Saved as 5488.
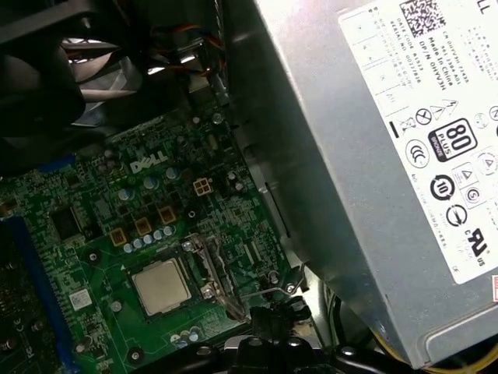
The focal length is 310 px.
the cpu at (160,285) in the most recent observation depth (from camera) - 210 millimetres
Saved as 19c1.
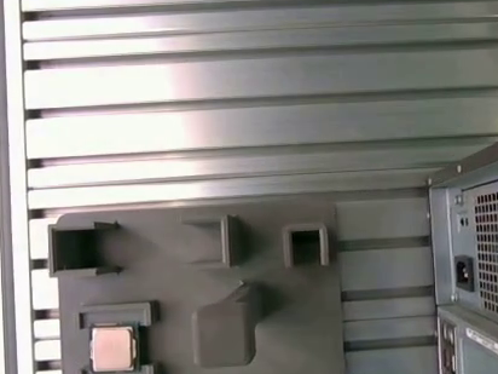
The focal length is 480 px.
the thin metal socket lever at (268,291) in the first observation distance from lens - 219 millimetres
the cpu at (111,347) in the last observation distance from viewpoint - 355 millimetres
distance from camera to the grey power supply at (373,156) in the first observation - 81 millimetres
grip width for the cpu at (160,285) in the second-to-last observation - 33 millimetres
